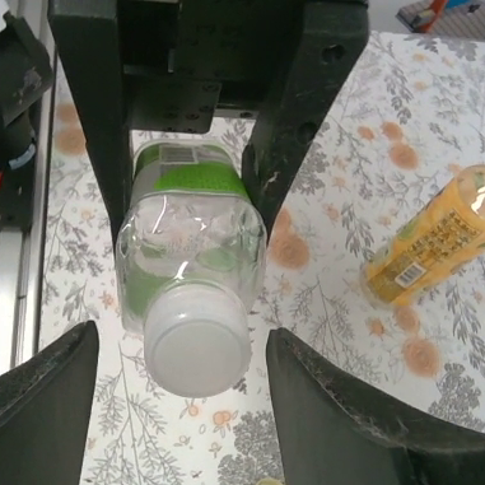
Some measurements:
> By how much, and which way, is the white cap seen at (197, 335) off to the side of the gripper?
0.5 centimetres right
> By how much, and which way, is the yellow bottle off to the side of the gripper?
22.3 centimetres right
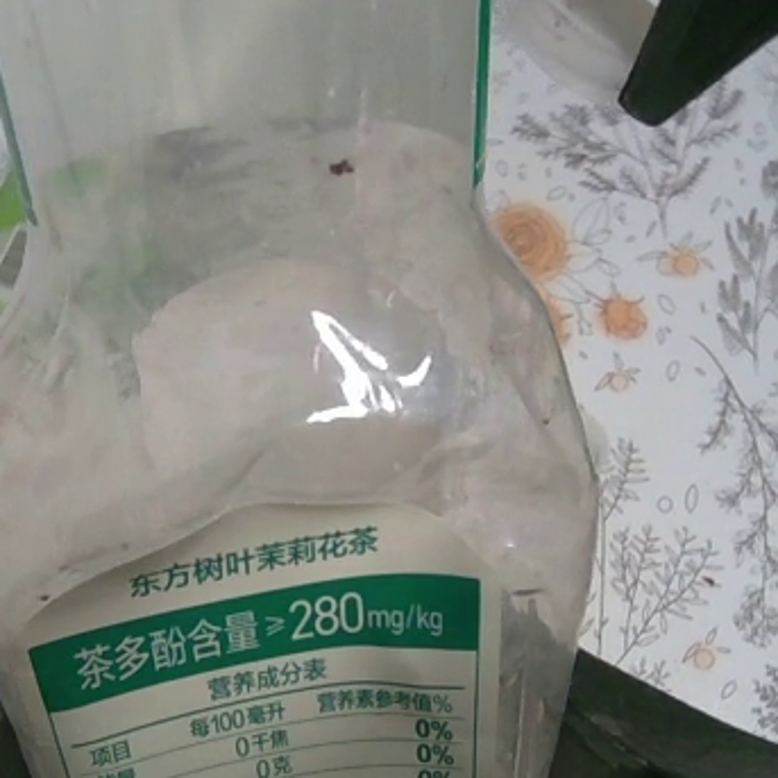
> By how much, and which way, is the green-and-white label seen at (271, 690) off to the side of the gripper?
0.3 centimetres left
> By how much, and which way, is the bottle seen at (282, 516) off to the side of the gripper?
0.2 centimetres left
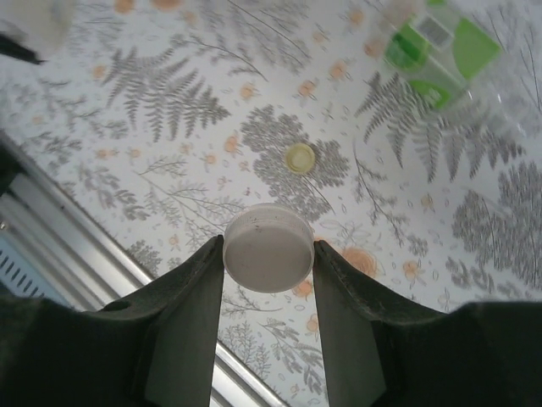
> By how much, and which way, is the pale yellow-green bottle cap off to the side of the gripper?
2.9 centimetres right
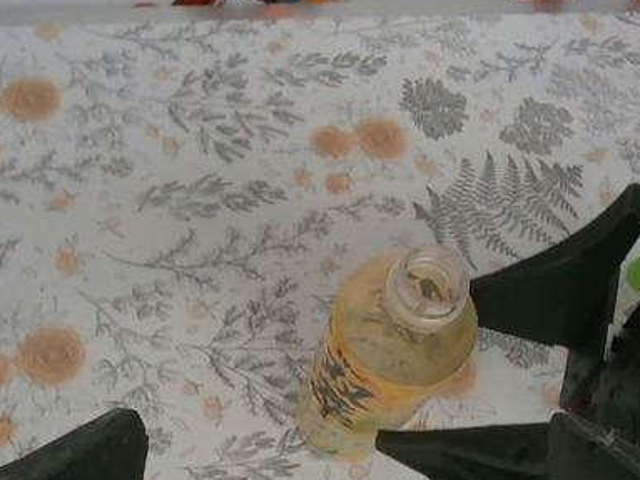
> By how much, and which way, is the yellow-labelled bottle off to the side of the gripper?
2.2 centimetres right
